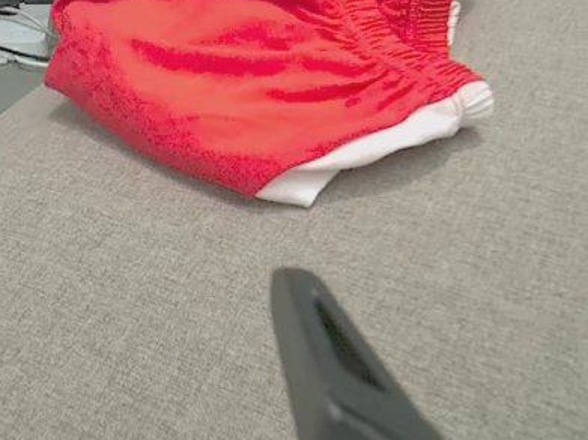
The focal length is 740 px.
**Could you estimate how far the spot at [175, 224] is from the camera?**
10.0 inches

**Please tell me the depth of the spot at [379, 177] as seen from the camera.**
10.8 inches

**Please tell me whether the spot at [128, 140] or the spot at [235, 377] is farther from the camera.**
the spot at [128, 140]

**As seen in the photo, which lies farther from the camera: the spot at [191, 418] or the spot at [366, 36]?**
the spot at [366, 36]

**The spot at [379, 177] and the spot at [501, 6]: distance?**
6.7 inches

